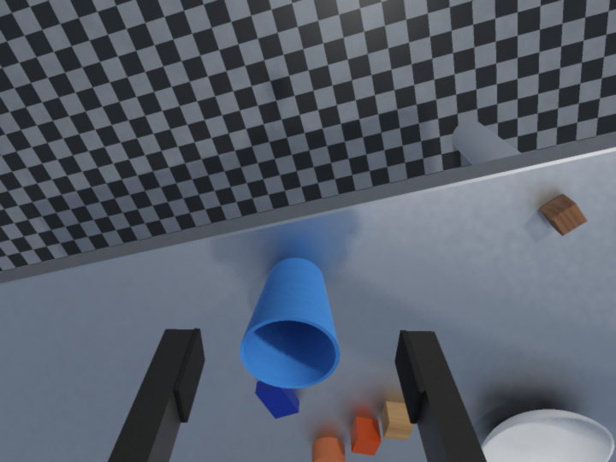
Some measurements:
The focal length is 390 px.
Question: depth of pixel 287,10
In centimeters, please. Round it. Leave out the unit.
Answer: 98

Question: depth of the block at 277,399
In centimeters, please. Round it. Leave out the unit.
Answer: 42

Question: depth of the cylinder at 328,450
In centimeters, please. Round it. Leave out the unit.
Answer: 46

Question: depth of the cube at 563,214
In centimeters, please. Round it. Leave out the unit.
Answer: 30

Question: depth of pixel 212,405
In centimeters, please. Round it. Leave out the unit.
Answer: 45

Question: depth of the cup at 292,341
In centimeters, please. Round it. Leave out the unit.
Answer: 33

